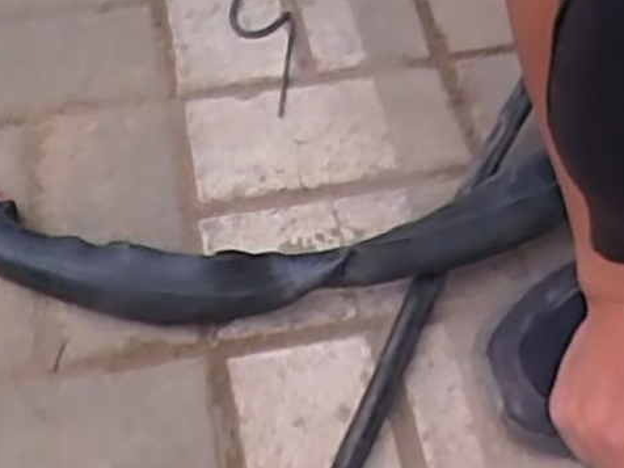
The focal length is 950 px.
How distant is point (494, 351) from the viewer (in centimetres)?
54.2

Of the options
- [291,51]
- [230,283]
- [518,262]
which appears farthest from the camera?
[291,51]

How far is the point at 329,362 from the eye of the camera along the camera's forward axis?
0.57 meters

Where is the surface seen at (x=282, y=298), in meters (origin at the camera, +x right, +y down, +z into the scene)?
(-0.018, 0.038, 0.562)

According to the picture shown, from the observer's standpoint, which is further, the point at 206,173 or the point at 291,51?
the point at 291,51

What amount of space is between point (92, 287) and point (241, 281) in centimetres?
9.2

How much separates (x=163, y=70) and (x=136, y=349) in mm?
221

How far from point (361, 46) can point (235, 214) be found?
0.18 m

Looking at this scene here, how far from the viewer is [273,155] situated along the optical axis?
653mm

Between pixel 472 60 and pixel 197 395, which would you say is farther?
pixel 472 60

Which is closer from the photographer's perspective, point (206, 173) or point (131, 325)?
point (131, 325)

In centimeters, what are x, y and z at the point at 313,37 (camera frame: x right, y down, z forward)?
(0.1, -14.9, 71.6)

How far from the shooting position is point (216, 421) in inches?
21.72

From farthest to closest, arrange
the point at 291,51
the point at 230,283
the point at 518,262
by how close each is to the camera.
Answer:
the point at 291,51, the point at 518,262, the point at 230,283

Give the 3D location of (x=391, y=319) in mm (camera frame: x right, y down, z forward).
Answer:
(48, 52, 587)

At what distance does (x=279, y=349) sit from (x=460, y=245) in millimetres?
124

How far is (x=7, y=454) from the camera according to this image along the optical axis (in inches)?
20.79

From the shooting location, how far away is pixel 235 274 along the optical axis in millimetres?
553

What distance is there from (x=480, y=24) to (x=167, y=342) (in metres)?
0.35

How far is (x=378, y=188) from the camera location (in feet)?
2.11

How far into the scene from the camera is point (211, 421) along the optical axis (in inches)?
21.69

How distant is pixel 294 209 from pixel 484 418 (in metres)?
0.18

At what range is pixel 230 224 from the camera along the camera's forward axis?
0.62 m
